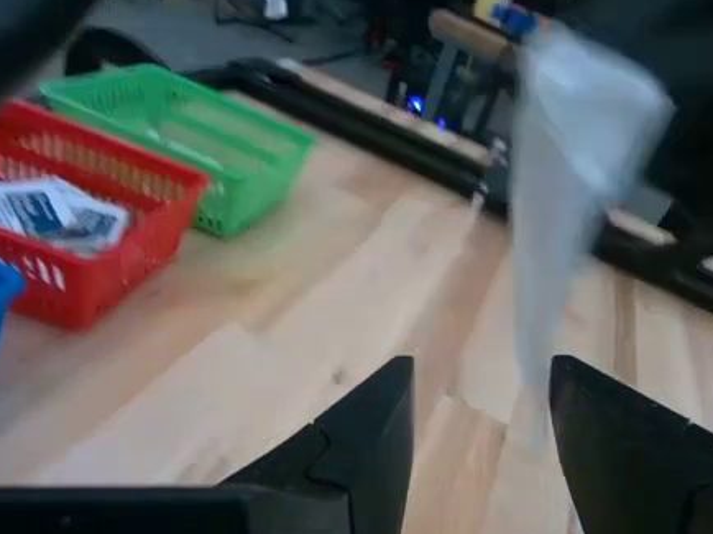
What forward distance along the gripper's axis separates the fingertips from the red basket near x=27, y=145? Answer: 23.9 cm
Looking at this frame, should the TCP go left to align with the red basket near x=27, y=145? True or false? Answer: true
